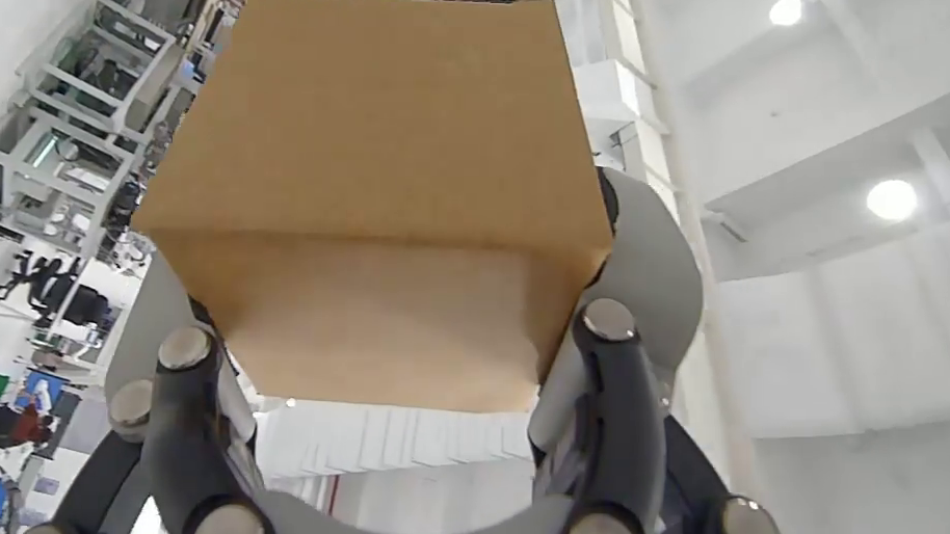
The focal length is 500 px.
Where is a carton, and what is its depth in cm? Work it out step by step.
Position in the image: (374, 147)
Edge pixels: (148, 193), (607, 210)
Size in pixels = sqrt((607 - 148)**2 + (210 - 193)**2) = 459 px
True size ~ 7.7 cm
Depth = focal length * true size / size in pixels = 500 * 7.7 / 459 = 8.4 cm
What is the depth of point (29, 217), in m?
3.719
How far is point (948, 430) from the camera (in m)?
2.950
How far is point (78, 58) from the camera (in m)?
3.936
